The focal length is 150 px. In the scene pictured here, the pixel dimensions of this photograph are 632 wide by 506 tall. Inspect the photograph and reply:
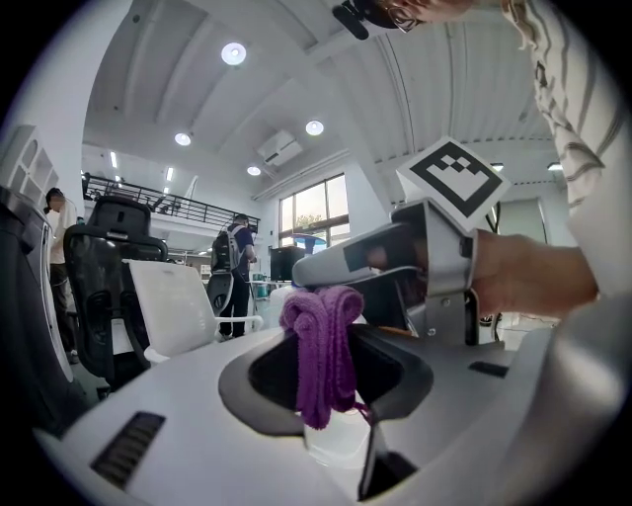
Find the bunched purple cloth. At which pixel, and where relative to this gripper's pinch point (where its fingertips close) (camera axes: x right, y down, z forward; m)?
[323, 341], offset (-0.005, -0.002, -0.032)

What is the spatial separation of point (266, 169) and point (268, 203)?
155.9 cm

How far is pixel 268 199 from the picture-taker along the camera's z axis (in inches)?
256.99

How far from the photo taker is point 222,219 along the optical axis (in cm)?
522.1

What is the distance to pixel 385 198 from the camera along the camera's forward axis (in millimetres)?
3105

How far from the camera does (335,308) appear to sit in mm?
84

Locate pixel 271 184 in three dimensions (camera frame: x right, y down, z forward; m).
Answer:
(-1.983, -2.867, 5.836)

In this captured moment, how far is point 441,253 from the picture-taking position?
7.3 cm

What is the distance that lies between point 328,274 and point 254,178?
23.931ft

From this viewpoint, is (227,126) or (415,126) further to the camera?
(227,126)

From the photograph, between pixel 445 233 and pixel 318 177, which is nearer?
pixel 445 233

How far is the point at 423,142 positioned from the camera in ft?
5.37

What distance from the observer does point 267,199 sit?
652.7cm

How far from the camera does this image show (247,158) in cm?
494.5

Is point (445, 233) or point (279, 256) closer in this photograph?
point (445, 233)

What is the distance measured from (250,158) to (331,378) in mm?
6706

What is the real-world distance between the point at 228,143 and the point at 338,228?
4.94 meters

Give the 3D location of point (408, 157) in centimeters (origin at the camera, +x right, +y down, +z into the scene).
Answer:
(144.7, -151.9, 194.7)
